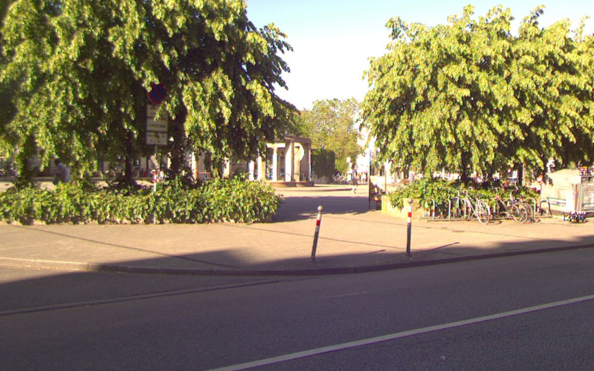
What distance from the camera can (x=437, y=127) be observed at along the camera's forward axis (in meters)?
15.6

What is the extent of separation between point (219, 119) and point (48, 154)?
4.32m

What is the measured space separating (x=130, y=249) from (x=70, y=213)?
5139mm

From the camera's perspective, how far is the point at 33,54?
1267 cm

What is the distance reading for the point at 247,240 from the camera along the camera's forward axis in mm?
10594

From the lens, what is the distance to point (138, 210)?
14.0 m

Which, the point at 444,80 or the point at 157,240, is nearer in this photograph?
the point at 157,240

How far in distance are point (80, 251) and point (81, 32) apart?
584 cm

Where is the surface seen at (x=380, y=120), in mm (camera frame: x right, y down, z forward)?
(2838, -2115, 16558)

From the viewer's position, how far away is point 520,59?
16.0m

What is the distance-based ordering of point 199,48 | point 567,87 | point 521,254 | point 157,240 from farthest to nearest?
point 567,87
point 199,48
point 157,240
point 521,254

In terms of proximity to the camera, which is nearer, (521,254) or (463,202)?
(521,254)

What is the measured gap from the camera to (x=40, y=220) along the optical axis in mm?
13559

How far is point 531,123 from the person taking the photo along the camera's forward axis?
16869 mm

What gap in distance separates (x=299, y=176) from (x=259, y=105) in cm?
2308

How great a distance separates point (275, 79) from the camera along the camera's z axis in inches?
593

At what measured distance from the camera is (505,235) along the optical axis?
11744 mm

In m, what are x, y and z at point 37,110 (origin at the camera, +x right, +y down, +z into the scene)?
(-5.97, -1.69, 12.12)

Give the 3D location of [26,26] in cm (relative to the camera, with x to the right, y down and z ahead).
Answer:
(-624, -358, 1211)

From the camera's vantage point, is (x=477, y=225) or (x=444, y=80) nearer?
(x=477, y=225)

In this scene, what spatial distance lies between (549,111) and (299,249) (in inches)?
443

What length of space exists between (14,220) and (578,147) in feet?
64.7

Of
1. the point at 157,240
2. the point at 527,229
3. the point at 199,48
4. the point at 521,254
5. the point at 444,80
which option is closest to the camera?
the point at 521,254
